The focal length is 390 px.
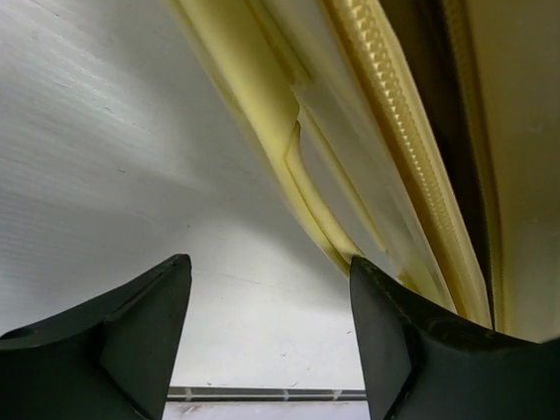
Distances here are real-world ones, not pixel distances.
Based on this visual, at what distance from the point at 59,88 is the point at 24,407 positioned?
0.406 ft

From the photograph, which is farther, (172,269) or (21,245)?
(21,245)

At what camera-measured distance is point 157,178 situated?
18.0 cm

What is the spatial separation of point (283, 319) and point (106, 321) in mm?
200

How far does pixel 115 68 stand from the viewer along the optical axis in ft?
0.494

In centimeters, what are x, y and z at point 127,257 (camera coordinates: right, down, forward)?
(-7.6, 2.4, 19.3)

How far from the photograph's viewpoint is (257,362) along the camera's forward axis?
283 millimetres

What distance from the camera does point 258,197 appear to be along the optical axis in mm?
210

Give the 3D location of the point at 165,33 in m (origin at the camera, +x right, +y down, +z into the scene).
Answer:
(-0.045, -0.069, 0.152)

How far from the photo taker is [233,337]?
25.8cm

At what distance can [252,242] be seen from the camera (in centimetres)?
22.4

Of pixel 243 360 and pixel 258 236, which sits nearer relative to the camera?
pixel 258 236

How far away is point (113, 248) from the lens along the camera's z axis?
188 mm

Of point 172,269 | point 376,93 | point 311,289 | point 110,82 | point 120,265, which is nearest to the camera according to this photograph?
point 376,93

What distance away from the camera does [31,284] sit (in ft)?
0.586

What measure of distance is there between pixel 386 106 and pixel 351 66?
1.1 centimetres

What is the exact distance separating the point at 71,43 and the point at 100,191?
0.199ft

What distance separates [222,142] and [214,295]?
96 mm

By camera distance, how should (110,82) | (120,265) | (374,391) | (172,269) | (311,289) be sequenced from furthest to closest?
(311,289) > (120,265) > (110,82) > (172,269) > (374,391)

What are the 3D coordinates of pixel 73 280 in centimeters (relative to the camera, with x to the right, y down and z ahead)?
(-10.0, 3.4, 18.7)

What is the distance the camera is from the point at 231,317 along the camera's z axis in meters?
0.247

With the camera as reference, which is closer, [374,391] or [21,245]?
[374,391]

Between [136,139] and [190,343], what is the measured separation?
0.452ft
